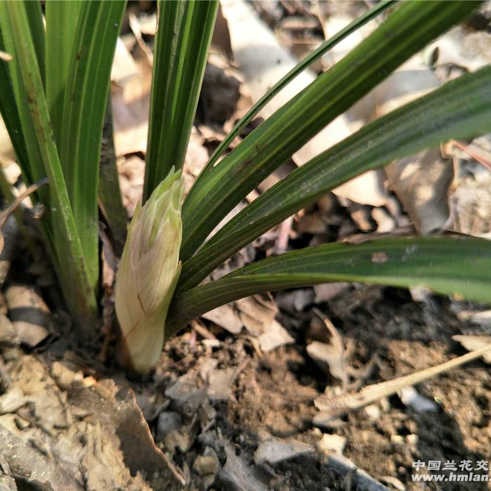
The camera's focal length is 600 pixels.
Q1. How wide is the bud sheath where the fingers would close on it? Use centimetres. Reply in plain English.
A1. Just about 1.2 centimeters.

Q2. The bud sheath: how long? Use centimetres. Reply in plain English.
A2. 4.3 centimeters or so.

Q3. distance from camera to the bud sheath? Use centimetres. Reply in plain English.
A3. Somewhere near 12.5 centimeters.

